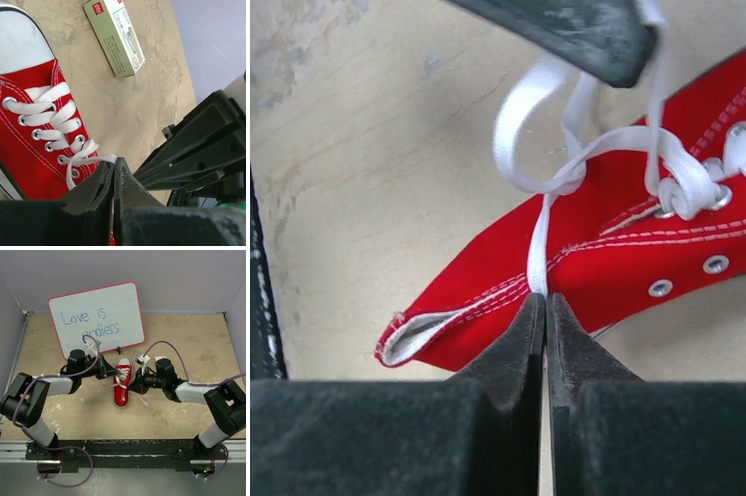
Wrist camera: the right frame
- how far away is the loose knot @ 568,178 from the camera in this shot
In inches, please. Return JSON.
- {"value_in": 6.3}
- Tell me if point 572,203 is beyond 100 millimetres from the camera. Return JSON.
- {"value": true}
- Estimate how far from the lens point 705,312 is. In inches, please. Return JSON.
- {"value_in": 6.8}
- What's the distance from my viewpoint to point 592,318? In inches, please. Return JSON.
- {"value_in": 6.1}
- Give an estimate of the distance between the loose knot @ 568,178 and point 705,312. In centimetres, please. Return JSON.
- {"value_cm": 7.8}
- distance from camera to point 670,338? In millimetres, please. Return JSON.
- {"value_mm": 178}
